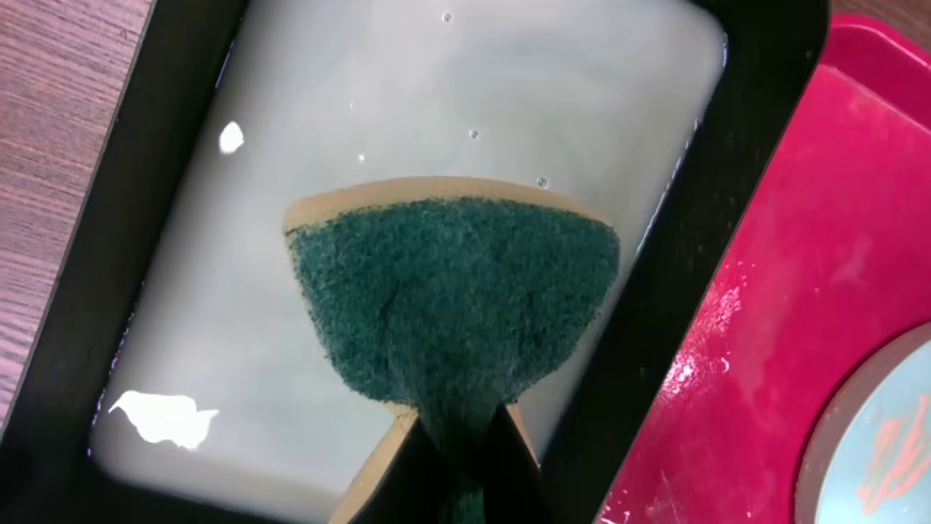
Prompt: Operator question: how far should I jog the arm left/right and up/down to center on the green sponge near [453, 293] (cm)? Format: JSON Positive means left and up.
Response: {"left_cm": 0.2, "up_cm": 2.8}

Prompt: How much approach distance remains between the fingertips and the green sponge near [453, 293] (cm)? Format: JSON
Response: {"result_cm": 0.6}

